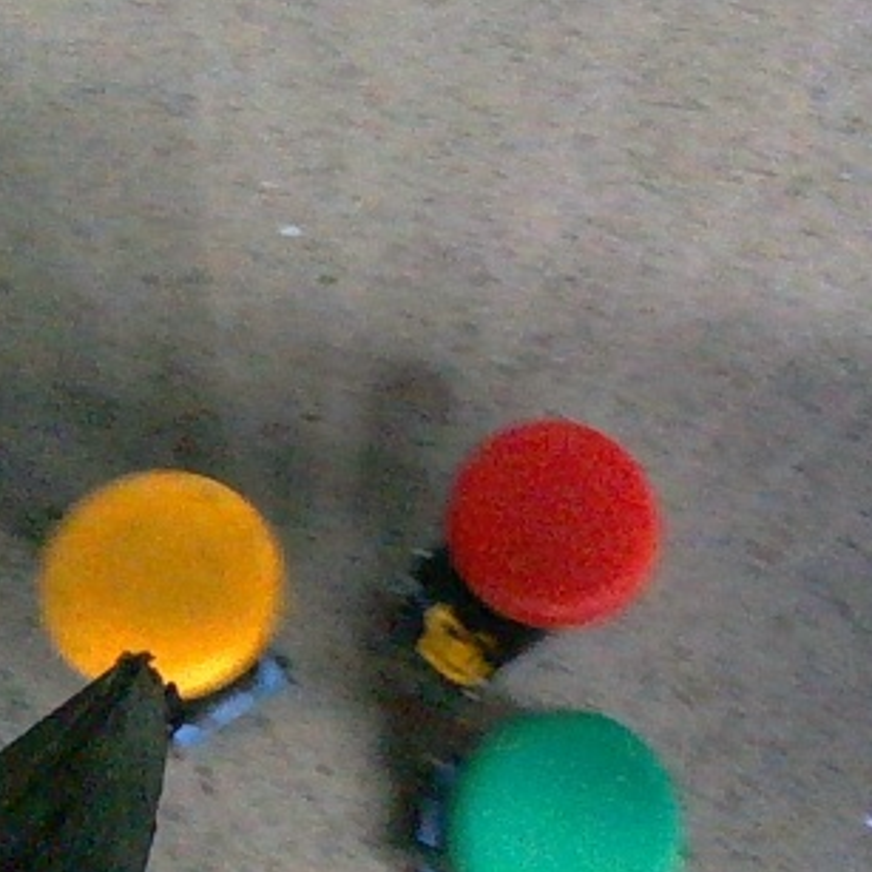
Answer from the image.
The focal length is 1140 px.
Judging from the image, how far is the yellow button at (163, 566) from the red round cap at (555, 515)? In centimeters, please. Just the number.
6.3
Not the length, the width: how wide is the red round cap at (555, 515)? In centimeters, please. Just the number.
3.6
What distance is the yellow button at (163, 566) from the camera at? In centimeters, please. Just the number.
17.8
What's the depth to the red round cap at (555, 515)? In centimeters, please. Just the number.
18.9
